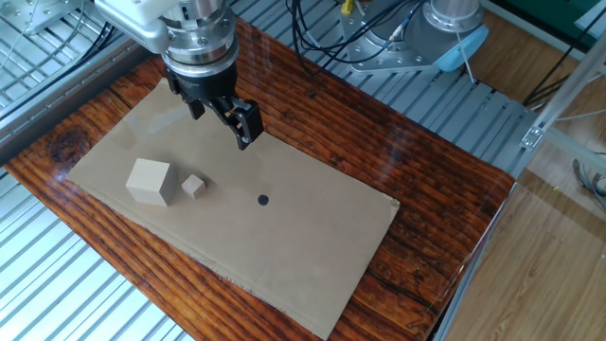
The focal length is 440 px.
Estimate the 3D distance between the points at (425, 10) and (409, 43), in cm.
9.4
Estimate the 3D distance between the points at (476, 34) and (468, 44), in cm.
2.4
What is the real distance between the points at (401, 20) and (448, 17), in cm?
12.2
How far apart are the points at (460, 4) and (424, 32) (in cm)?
10.6
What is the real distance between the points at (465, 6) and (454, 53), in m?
0.10
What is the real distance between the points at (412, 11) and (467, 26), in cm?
12.3
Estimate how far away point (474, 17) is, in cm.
81.4
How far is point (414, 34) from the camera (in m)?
0.90
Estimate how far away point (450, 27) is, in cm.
82.4
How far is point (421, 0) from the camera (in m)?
0.89
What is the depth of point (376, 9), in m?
0.95
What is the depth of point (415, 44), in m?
0.92
